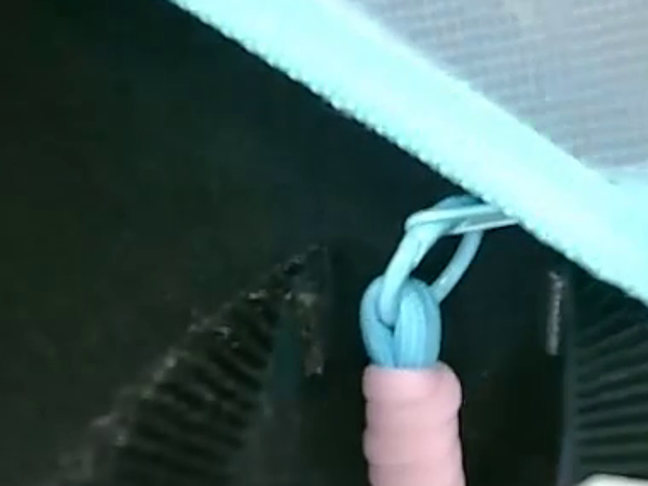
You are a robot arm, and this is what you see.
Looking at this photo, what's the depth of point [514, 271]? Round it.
Approximately 13 centimeters
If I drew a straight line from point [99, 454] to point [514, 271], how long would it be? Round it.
Approximately 7 centimeters
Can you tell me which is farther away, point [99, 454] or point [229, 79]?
Point [229, 79]
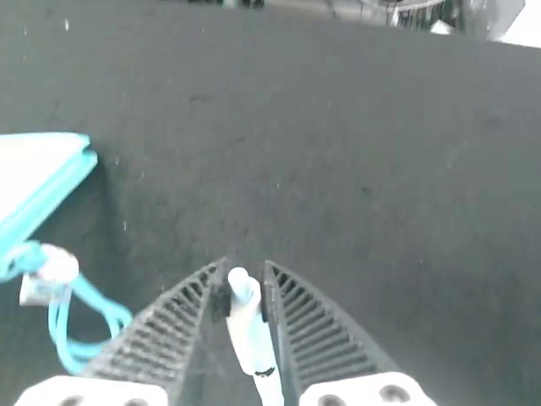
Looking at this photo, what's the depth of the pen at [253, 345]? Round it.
Approximately 13 centimeters
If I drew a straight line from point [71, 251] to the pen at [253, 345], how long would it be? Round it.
Approximately 21 centimeters
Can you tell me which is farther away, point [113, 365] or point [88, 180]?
Point [88, 180]
